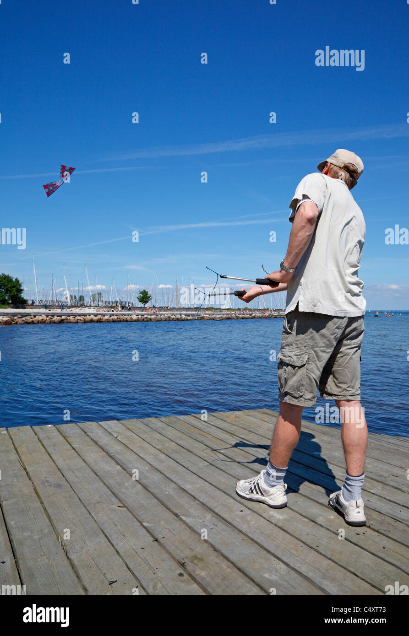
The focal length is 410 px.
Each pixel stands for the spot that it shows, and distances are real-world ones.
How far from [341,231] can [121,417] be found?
7.25m

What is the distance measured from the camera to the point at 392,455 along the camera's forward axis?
385 centimetres

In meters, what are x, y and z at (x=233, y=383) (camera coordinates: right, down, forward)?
(0.94, 2.11, 13.03)

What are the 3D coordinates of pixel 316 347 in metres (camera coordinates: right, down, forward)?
(0.69, 0.18, 2.48)

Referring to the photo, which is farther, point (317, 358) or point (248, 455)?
point (248, 455)

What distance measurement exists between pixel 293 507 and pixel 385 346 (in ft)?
107

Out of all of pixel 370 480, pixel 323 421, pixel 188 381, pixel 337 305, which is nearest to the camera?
pixel 337 305

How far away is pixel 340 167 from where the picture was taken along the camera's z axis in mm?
2689

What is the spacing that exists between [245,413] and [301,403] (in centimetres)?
301

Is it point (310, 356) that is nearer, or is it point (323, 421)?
point (310, 356)

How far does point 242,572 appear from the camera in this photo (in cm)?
203

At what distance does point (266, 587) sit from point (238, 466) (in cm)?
152

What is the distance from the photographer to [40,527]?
8.00ft

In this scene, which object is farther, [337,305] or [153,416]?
[153,416]

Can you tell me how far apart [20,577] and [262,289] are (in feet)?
6.94

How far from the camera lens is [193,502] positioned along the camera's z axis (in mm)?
2754

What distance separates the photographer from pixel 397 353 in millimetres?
25953

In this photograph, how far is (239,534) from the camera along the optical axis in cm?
237

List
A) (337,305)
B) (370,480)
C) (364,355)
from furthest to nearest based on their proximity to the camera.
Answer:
(364,355), (370,480), (337,305)

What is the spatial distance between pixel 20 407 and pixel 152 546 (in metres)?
8.93

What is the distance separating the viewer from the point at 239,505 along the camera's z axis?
8.93 feet

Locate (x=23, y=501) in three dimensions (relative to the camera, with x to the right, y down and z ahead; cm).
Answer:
(-124, 125, 277)

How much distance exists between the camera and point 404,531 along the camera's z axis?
7.97 ft
